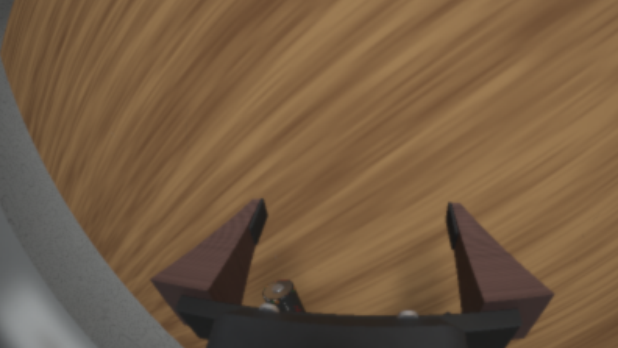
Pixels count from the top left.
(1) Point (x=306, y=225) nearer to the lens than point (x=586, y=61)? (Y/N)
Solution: N
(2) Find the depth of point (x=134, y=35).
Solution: 18.2 centimeters
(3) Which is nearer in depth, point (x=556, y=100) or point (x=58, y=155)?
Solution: point (x=556, y=100)
